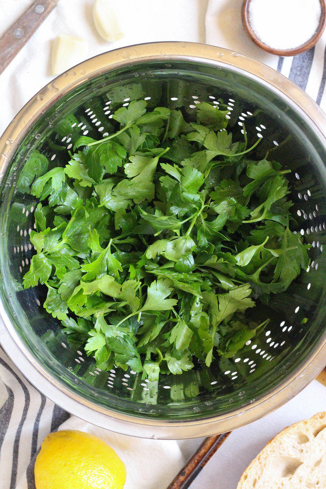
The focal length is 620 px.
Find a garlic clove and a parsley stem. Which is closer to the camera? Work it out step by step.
Garlic clove: pixel (67, 53), depth ≈ 50.4 cm
Parsley stem: pixel (108, 137), depth ≈ 44.8 cm
Depths: 44.8 < 50.4
Closer: parsley stem
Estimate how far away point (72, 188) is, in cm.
45.9
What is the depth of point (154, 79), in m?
0.439
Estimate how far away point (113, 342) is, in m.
0.446
